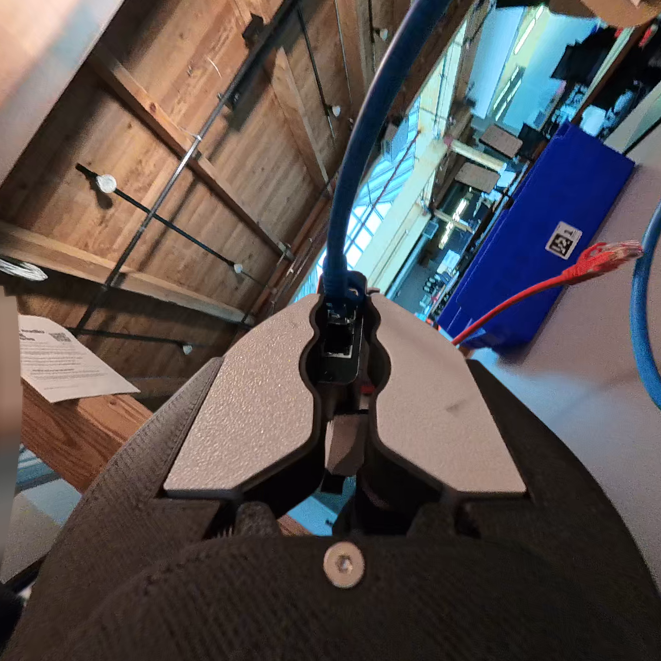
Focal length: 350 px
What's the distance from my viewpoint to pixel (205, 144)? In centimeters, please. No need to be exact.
Around 336 cm.
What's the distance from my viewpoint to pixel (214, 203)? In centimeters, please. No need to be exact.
Around 393 cm.
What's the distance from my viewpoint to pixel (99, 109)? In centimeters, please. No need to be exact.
Around 244 cm.
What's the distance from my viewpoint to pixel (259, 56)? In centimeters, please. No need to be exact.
Around 281 cm.
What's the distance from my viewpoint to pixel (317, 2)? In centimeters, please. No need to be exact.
Around 356 cm.
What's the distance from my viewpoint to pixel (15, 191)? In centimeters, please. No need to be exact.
Around 231 cm.
